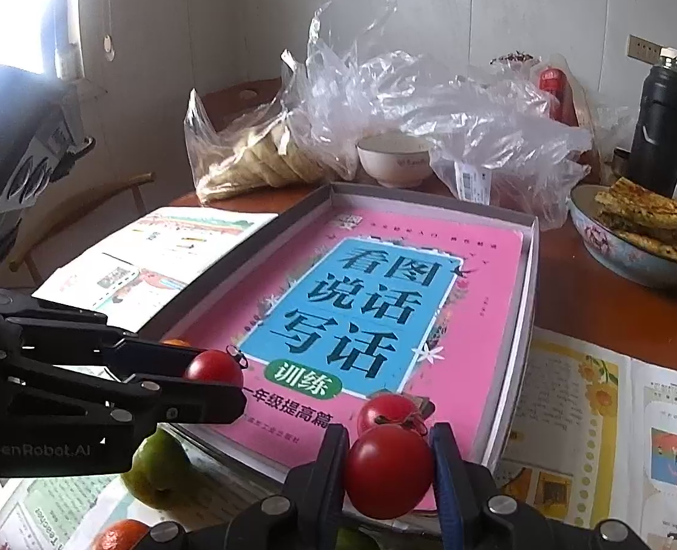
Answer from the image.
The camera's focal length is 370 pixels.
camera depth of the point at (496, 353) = 218 mm
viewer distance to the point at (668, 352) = 208 mm
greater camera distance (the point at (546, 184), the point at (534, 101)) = the point at (534, 101)
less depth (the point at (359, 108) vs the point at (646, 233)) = the point at (646, 233)
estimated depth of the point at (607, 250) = 289 mm
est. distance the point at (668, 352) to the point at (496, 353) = 164 mm
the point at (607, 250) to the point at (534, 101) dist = 243 mm
